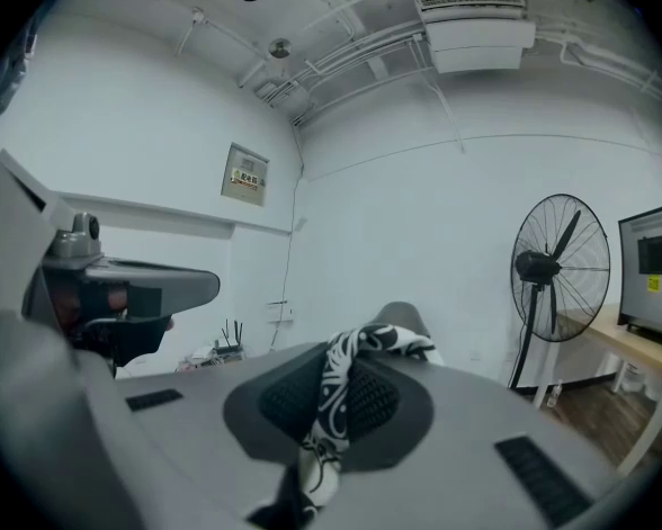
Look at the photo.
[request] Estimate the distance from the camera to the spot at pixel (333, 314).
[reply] 1.77 m
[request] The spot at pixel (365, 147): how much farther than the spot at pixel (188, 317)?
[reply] 0.47 m
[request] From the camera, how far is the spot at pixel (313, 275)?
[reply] 1.93 m
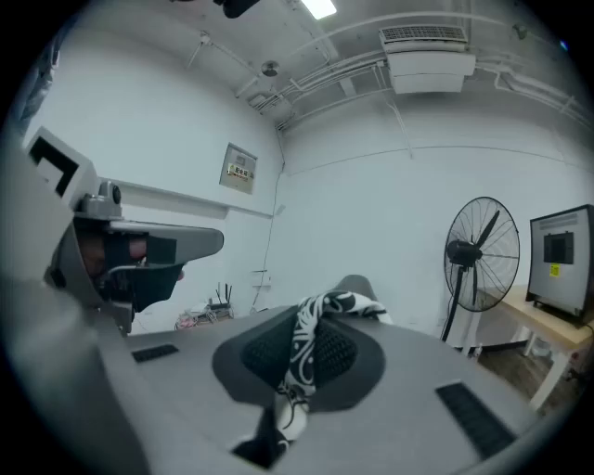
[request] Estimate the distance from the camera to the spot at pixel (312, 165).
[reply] 1.93 m
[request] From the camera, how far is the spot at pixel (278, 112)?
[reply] 1.88 m
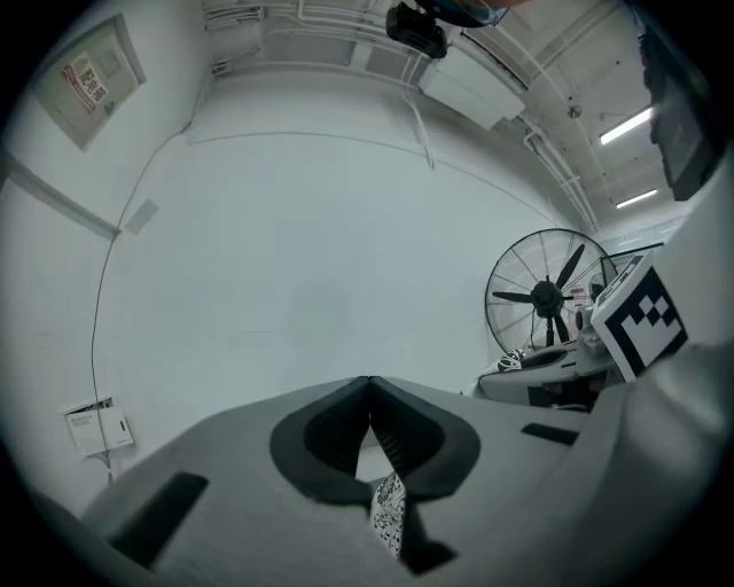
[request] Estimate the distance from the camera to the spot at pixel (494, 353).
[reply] 1.01 m
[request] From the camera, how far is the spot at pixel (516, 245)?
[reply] 0.87 m
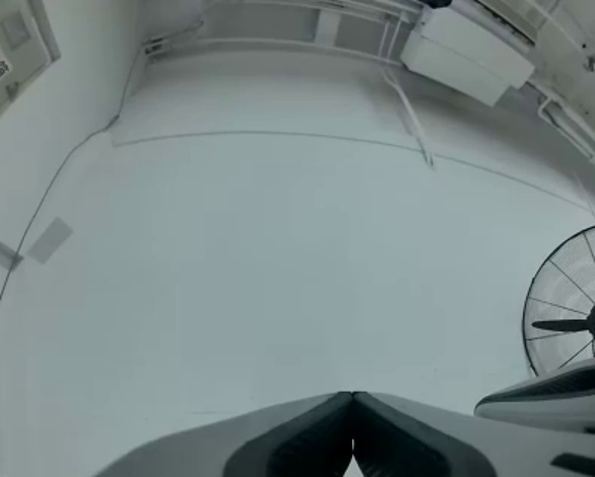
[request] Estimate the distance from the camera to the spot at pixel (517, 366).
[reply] 0.58 m
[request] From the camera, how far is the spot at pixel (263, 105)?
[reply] 1.30 m
